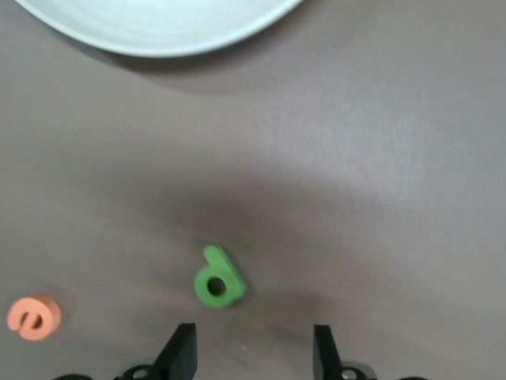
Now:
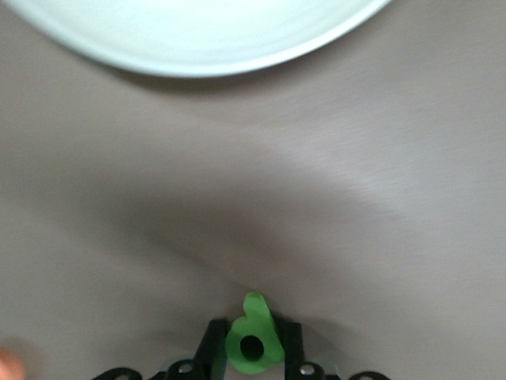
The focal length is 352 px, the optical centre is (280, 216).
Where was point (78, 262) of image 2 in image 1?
[95, 220]
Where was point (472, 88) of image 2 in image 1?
[406, 45]
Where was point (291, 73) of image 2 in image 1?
[253, 47]
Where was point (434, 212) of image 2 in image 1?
[382, 153]
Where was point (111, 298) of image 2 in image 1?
[124, 247]
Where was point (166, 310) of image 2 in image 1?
[169, 253]
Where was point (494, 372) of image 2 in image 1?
[445, 284]
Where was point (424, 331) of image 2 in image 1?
[384, 254]
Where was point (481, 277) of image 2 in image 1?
[427, 204]
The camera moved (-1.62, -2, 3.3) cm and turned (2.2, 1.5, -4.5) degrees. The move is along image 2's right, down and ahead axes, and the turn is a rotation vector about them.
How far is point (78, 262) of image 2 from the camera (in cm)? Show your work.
In image 1: (95, 220)
Lens distortion: small
With the camera's turn undone = (95, 220) rotated by (-2.2, -1.5, 4.5) degrees = (83, 219)
Disparity in y = 219 − 262 = -43 px
Pixels from centre = 219 − 216 = 3 px
Depth = (focal length × move down − pixels from centre × move ahead) ÷ disparity = (352 × (-2) − 3 × 3.3) ÷ (-43) = (-704 − 9.9) ÷ (-43) = -713.9 ÷ (-43) = 16.6 cm
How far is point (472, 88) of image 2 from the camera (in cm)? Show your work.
In image 1: (406, 45)
Lens distortion: small
With the camera's turn undone = (406, 45) rotated by (-2.2, -1.5, 4.5) degrees = (406, 73)
Disparity in x = 406 − 472 = -66 px
Pixels from centre = 406 − 280 = 126 px
Depth = (focal length × move right − pixels from centre × move ahead) ÷ disparity = (352 × (-1.62) − 126 × 3.3) ÷ (-66) = (-570.24 − 415.8) ÷ (-66) = -986.04 ÷ (-66) = 14.9 cm
